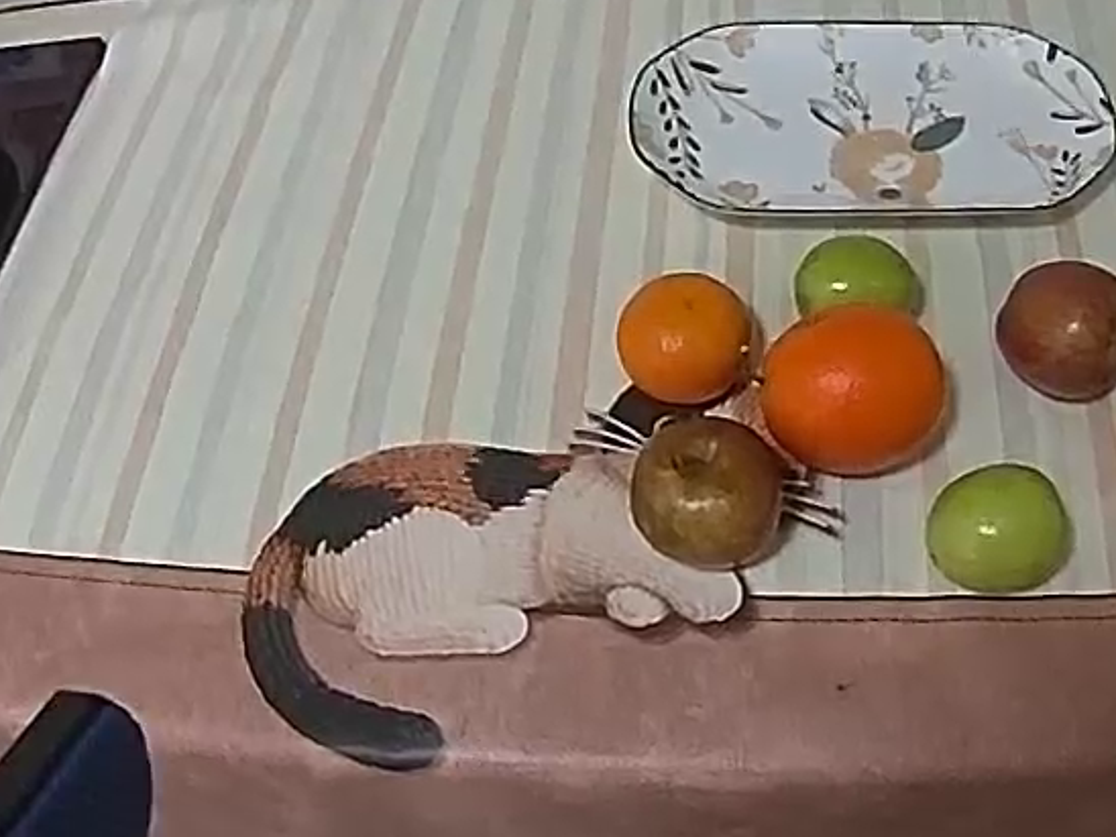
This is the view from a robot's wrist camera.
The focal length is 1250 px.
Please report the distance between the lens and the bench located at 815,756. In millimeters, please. 493 mm
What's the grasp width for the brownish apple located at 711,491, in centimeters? 6.5 cm
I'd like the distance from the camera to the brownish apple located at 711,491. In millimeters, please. 515 mm
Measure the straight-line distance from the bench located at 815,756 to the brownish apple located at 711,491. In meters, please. 0.119 m
